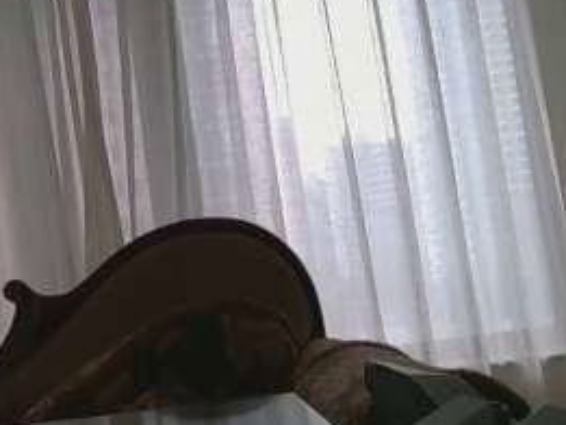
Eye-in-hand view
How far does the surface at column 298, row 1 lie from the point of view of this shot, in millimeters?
3016 millimeters
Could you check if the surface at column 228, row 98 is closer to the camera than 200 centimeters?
no
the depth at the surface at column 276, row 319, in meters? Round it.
2.08 meters
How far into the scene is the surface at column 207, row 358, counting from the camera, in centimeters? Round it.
198 centimeters
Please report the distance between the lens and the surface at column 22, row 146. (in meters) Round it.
2.78 meters
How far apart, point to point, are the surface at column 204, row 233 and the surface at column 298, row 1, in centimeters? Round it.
112 centimeters
